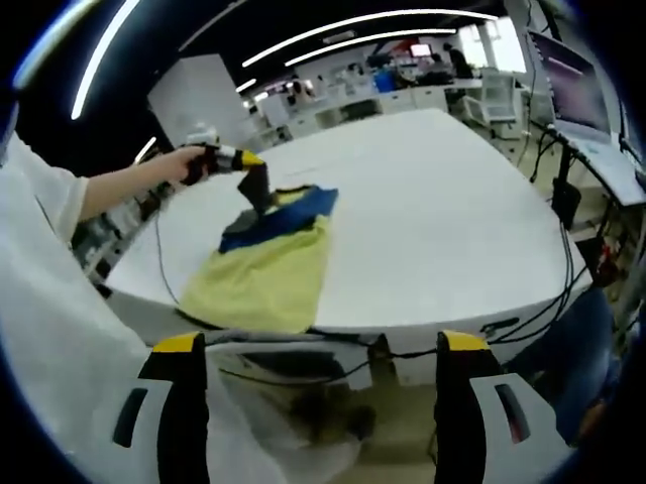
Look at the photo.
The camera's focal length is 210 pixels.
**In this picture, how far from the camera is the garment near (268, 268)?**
The camera is 0.422 m from the garment near (268, 268).

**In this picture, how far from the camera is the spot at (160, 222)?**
The camera is 1.266 m from the spot at (160, 222).

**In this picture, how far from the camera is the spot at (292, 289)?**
The camera is 0.353 m from the spot at (292, 289).

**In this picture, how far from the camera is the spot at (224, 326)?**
The camera is 0.359 m from the spot at (224, 326).

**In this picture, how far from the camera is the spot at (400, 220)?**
The camera is 0.389 m from the spot at (400, 220).

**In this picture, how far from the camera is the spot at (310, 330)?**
The camera is 0.301 m from the spot at (310, 330).

